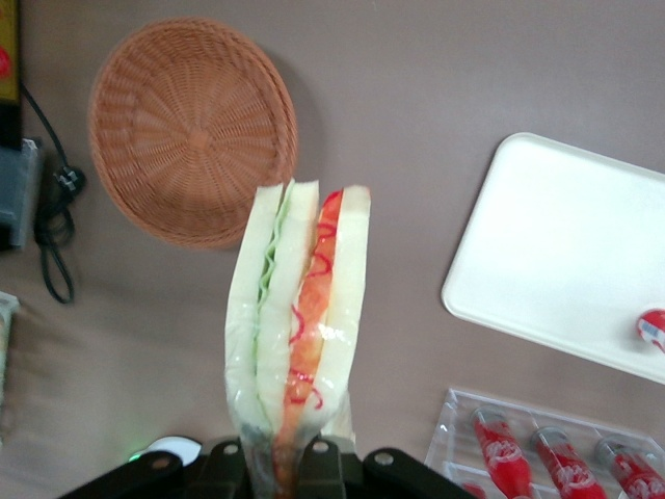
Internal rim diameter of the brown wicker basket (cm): 26.9
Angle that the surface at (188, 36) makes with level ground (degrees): 50
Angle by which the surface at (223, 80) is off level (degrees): 6
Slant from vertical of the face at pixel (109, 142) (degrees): 39
